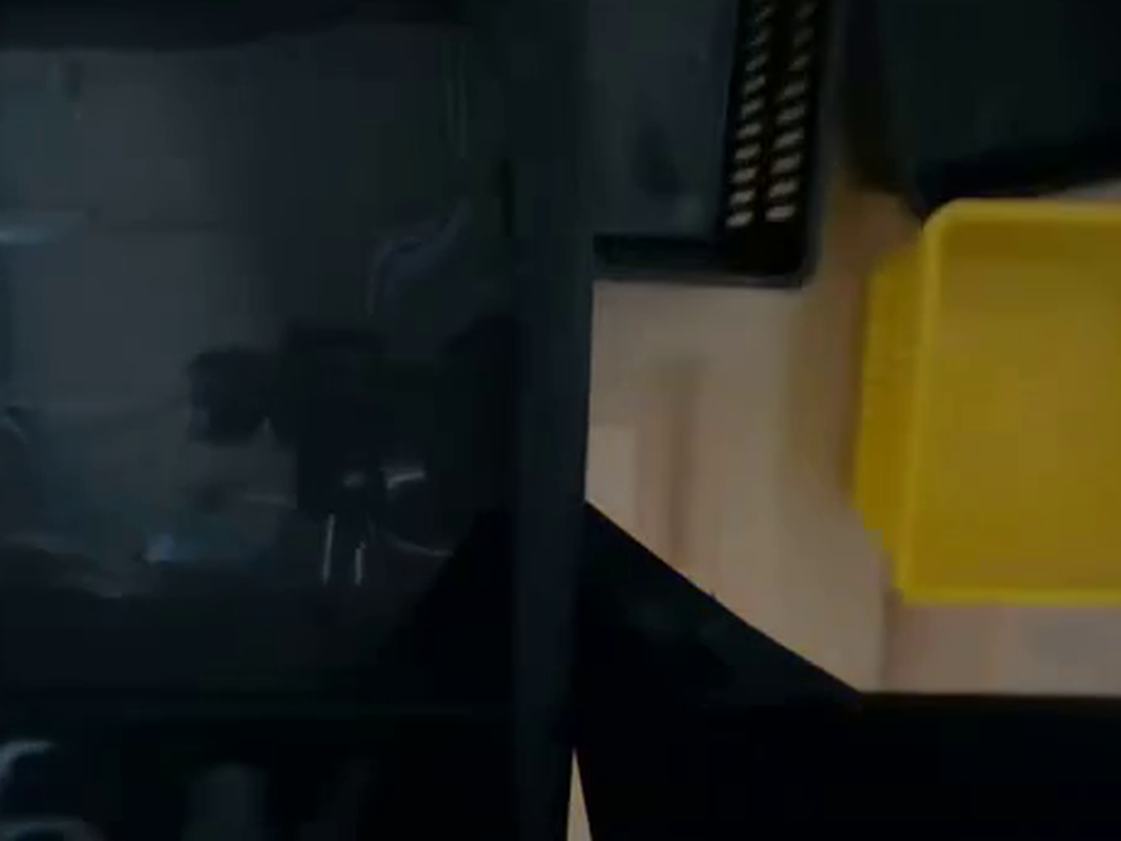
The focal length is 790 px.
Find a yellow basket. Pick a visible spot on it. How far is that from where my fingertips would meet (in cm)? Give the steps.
Where the fingertips would meet: pixel (552, 548), depth ≈ 11.0 cm
Yellow basket: pixel (1053, 415), depth ≈ 27.4 cm
Forward = object depth − fingertip depth = 27.4 − 11.0 = 16.4 cm
Right of the fingertips ≈ 19.2 cm
Down from the fingertips ≈ -1.7 cm
Distance = √(forward² + right² + down²) = √(16.4² + 19.2² + (-1.7)²) = 25.3 cm
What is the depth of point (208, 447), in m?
0.155
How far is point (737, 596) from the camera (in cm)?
28.9
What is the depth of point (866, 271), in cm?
27.2
